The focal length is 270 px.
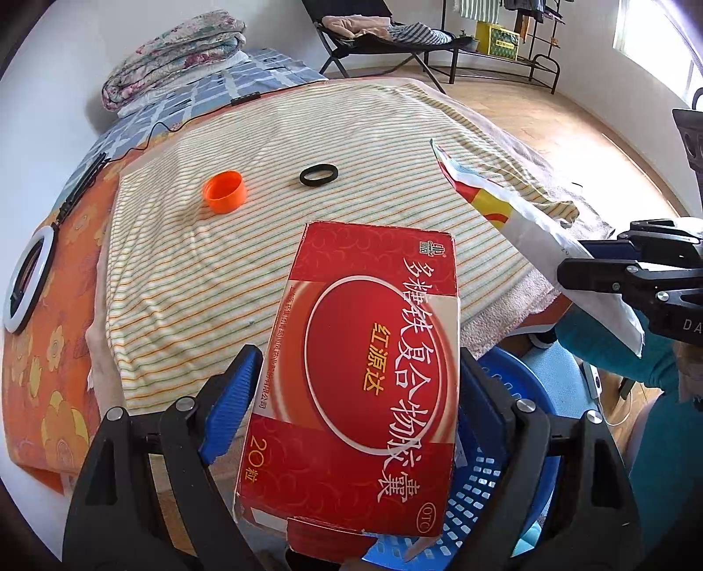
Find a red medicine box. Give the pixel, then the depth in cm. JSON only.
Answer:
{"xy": [369, 374], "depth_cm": 9.0}

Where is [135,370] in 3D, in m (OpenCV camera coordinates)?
(-0.185, 0.079, 0.166)

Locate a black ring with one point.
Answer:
[319,175]

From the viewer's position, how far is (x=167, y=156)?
0.33 m

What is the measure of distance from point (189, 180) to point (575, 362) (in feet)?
2.63

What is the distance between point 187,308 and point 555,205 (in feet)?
1.34

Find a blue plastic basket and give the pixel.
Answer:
(483,483)

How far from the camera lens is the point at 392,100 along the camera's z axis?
40.1 cm

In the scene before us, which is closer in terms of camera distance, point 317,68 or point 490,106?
point 490,106

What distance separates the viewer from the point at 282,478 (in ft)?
0.22

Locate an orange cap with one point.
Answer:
[224, 191]

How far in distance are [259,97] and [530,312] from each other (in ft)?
2.08

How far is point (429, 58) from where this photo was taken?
4.904 ft

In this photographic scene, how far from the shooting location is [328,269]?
116 millimetres

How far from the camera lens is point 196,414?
0.206 feet

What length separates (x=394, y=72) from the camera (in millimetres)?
1461

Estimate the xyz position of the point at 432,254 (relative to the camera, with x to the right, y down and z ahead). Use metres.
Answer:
(0.037, -0.010, 0.121)

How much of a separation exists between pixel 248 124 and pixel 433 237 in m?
0.39

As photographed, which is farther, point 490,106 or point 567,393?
point 490,106

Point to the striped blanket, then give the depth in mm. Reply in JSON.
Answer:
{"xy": [352, 123], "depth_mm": 350}

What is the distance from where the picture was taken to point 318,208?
255mm

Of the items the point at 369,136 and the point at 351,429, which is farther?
the point at 369,136
